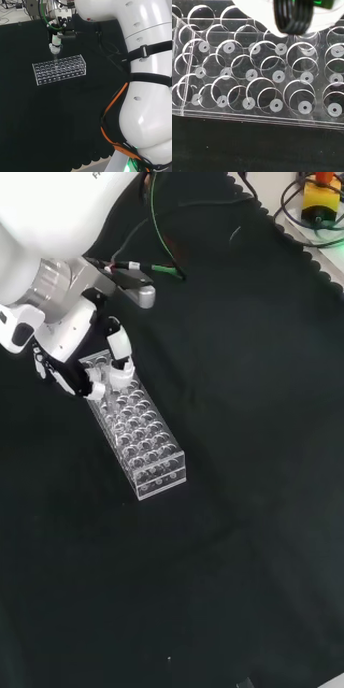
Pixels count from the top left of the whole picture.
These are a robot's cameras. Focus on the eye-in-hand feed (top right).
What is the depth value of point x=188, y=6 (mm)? ~215 mm
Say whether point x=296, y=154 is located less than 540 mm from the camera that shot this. yes
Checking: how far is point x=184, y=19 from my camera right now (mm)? ~247 mm
